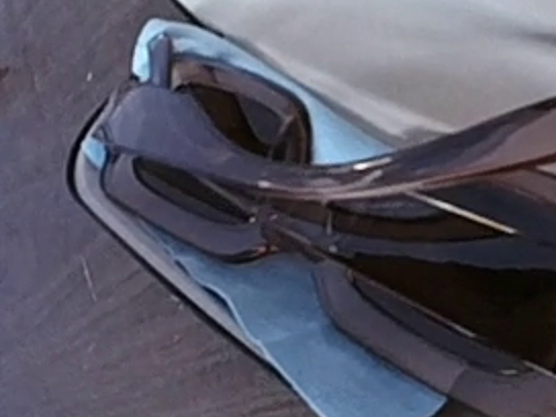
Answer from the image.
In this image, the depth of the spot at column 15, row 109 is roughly 334 mm.
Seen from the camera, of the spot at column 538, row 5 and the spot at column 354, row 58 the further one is the spot at column 354, row 58.
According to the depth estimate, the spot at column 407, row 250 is 129 mm from the camera.
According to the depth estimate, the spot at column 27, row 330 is 346 mm from the camera.
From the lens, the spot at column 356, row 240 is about 137 mm away.
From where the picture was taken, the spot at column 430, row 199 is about 122 mm away.
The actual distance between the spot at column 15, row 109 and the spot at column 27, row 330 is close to 112 mm.
